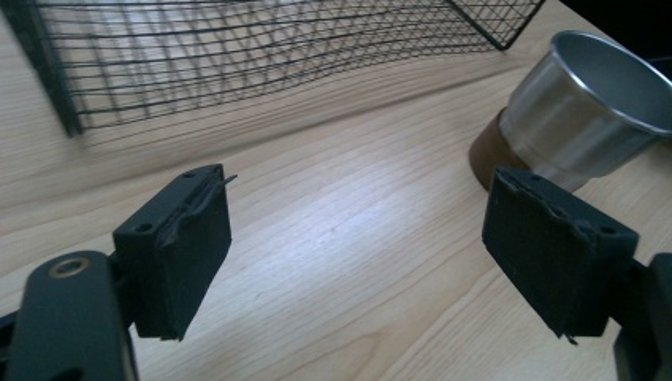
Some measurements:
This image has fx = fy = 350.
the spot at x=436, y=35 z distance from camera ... 12.8 inches
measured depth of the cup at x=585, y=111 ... 6.4 inches
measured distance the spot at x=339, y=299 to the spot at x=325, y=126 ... 4.4 inches
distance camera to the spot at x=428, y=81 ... 11.0 inches
